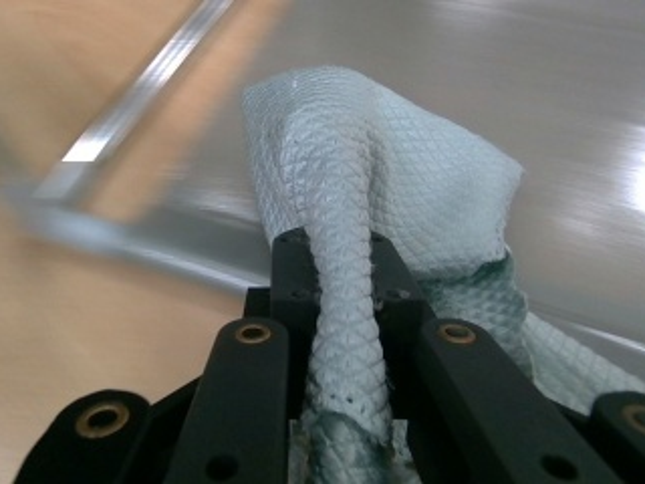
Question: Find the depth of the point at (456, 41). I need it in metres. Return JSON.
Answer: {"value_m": 0.194}

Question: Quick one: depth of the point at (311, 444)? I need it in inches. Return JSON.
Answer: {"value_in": 2.7}

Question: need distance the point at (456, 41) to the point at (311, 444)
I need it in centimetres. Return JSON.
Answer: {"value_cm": 18.3}

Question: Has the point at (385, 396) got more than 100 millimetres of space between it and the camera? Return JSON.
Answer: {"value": false}

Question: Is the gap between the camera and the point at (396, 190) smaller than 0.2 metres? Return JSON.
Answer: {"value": true}

